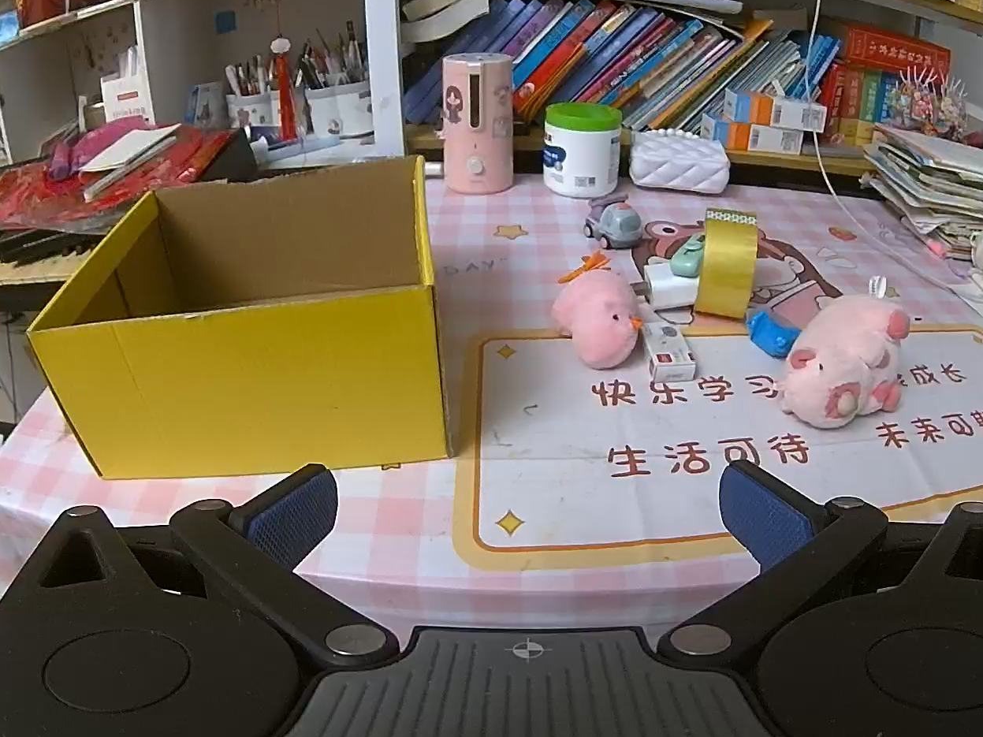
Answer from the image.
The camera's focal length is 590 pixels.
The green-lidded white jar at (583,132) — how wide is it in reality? 9 centimeters.
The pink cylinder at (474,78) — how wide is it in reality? 8 centimeters.
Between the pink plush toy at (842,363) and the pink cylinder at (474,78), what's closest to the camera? The pink plush toy.
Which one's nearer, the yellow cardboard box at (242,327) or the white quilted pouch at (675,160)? The yellow cardboard box.
